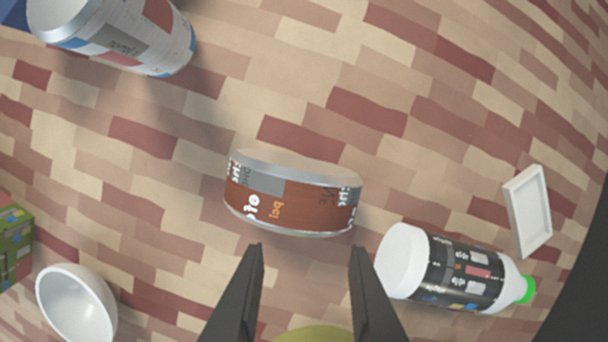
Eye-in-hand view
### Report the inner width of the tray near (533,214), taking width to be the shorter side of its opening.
40 mm

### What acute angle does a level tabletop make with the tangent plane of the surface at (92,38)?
90°

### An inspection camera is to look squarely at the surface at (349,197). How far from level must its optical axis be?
46°

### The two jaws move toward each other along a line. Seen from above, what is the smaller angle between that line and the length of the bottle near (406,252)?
18°

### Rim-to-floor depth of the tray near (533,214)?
8 mm

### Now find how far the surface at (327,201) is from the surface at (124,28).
134 mm

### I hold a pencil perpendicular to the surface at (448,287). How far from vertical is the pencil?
2°

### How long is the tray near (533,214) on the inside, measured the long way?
77 mm

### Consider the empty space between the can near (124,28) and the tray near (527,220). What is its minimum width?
297 mm

